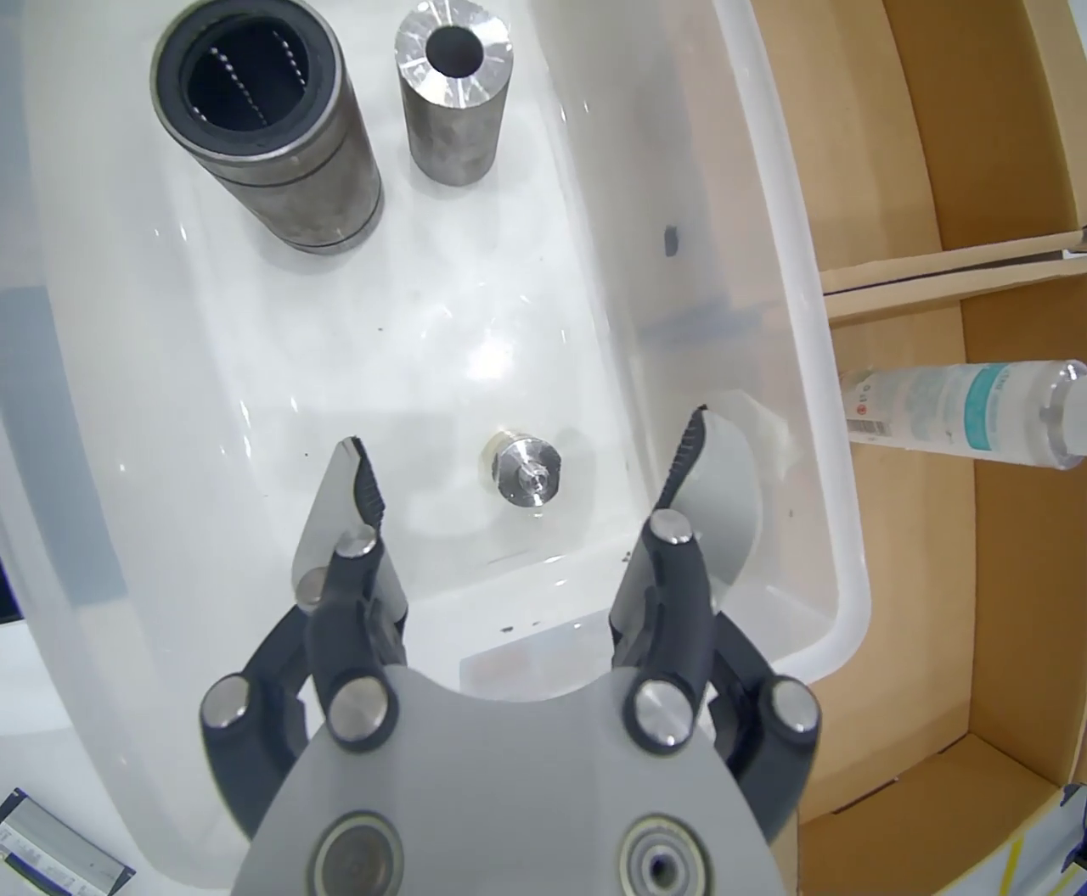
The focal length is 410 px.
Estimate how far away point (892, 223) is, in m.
0.21
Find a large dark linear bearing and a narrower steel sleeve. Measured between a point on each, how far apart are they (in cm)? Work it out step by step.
Large dark linear bearing: at (270, 146), depth ≈ 10.4 cm
Narrower steel sleeve: at (456, 100), depth ≈ 12.9 cm
Gap in the image plane ≈ 5.5 cm
Depth gap = 12.9 - 10.4 = 2.5 cm
Straight-line distance = √(gap in the image plane² + depth gap²) = √(5.5² + 2.5²) = 6.0 cm
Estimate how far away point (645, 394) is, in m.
0.19
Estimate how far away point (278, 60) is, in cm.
11.7
